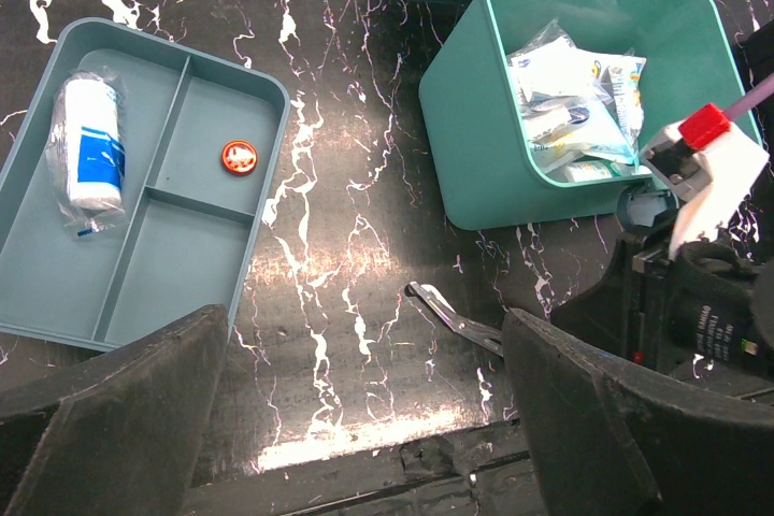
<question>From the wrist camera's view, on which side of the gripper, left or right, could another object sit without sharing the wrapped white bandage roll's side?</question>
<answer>Right</answer>
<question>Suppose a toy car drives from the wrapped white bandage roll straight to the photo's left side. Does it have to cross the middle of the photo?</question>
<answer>No</answer>
